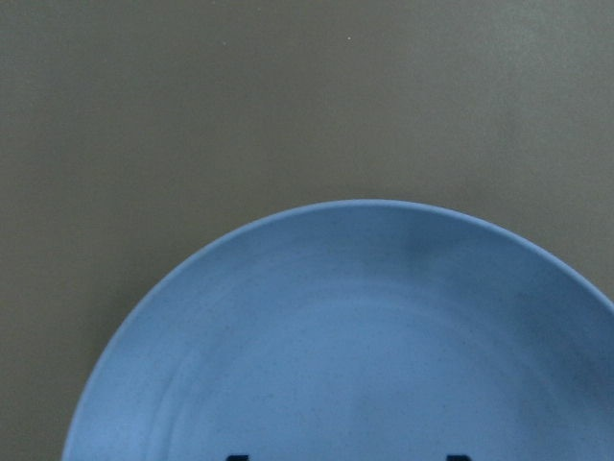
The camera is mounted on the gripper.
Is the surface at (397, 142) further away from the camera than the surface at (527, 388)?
yes
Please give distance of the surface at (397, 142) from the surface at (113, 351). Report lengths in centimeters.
approximately 14.4 centimetres
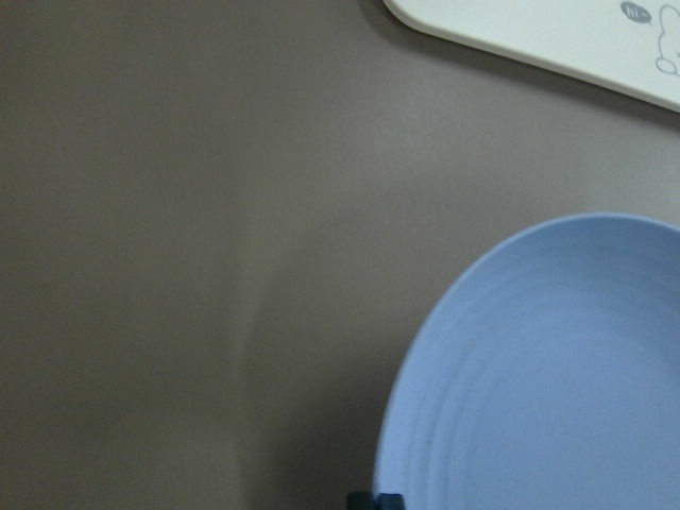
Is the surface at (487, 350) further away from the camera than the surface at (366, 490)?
no
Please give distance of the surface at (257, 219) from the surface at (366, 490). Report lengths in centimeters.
approximately 13.2 centimetres
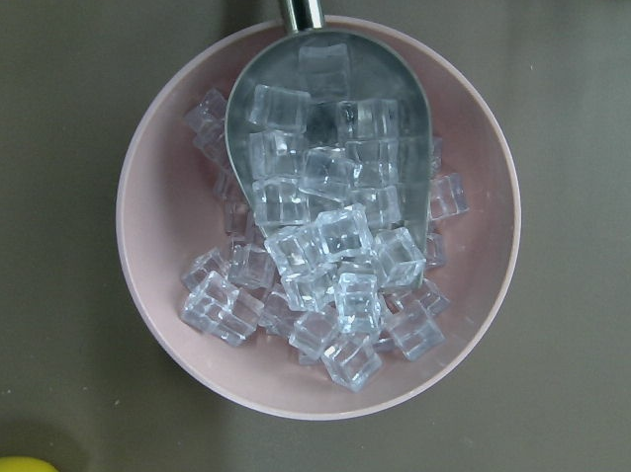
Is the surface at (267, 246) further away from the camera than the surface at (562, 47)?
no
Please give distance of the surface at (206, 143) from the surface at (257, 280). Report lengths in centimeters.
approximately 8.5 centimetres
